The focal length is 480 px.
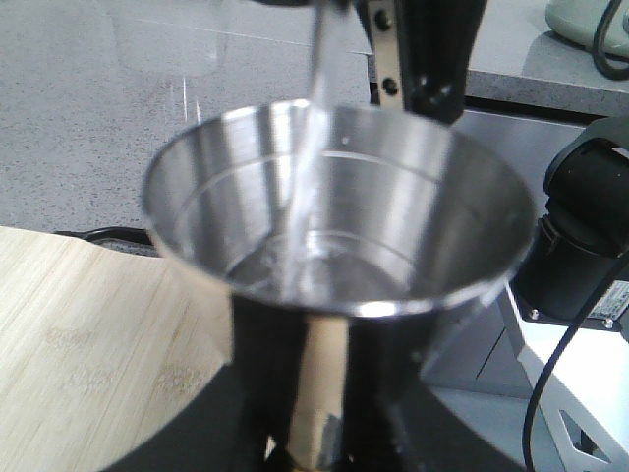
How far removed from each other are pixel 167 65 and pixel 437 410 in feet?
1.886

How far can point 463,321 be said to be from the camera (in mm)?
68

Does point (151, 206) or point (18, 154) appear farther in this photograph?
point (18, 154)

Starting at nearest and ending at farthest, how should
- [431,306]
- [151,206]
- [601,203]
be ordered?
[431,306], [151,206], [601,203]

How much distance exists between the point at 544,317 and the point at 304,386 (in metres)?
0.464

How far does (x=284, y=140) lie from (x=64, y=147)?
0.351 metres

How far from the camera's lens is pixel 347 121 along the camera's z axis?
0.118m

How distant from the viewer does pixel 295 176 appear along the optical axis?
0.401 feet

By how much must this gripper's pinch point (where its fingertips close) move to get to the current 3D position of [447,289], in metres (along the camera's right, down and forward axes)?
(0.031, -0.016, -0.005)

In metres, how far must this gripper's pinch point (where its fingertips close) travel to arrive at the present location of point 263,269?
0.025

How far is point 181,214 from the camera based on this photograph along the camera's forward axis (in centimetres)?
9.7

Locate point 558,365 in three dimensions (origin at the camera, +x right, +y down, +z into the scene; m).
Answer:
(0.210, 0.128, 0.421)

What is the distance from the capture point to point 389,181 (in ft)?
0.392

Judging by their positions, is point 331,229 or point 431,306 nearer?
point 431,306

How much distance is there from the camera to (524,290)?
0.464m

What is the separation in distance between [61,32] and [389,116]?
0.625m

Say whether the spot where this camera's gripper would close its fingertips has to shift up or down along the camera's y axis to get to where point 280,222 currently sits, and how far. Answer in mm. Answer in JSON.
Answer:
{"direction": "up", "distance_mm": 31}

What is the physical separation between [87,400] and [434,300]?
20.7 centimetres

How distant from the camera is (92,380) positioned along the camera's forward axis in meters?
0.225

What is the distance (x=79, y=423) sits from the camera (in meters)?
0.208

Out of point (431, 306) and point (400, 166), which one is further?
point (400, 166)

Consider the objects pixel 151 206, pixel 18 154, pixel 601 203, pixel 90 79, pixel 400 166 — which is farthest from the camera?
pixel 90 79

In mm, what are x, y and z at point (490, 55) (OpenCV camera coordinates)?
(280, -256, 777)

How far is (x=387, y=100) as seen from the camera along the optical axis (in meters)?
0.122

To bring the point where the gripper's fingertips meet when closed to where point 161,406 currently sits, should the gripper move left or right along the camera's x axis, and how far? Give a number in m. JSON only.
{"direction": "left", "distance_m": 0.068}

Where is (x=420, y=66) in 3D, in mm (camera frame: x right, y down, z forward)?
(24, -34, 111)

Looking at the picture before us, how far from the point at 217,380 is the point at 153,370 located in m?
0.173
